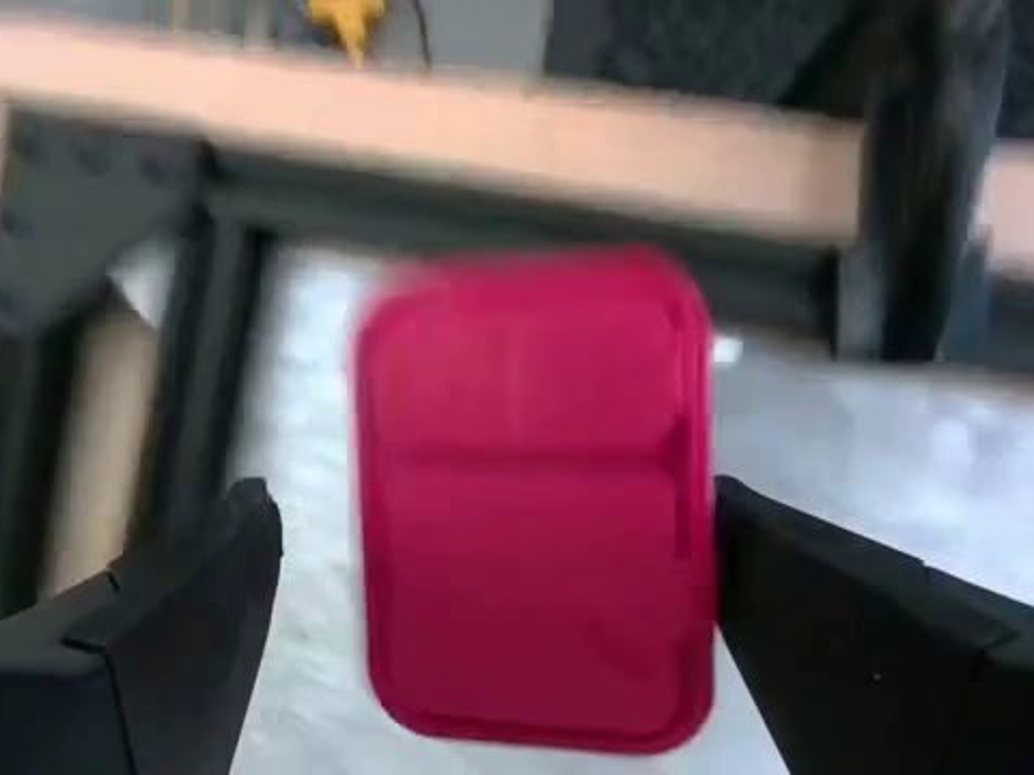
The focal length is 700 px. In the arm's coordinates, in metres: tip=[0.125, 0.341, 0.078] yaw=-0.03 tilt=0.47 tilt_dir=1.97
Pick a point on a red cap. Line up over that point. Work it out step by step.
Red cap: pixel (539, 496)
Spot straight below the gripper: (485, 516)
Gap right in the image ≈ 0.009 m
Gap up in the image ≈ 0.004 m
Image right, in the arm's axes = (cos(yaw), sin(yaw)) = (cos(-0.03), sin(-0.03)) = (1.000, -0.030)
Image up, in the arm's axes = (-sin(yaw), cos(yaw)) = (0.030, 1.000)
Move = gap right * image right + gap up * image up = 0.009 * (1.000, -0.030) + 0.004 * (0.030, 1.000) = (0.009, 0.004) m
New position = tip + move = (0.125, 0.341) + (0.009, 0.004) = (0.134, 0.345) m
Length of the move = sqrt(0.009^2 + 0.004^2) = 0.010 m
Lined up to begin with (within 0.02 m)? 0.010 < 0.02, so yes
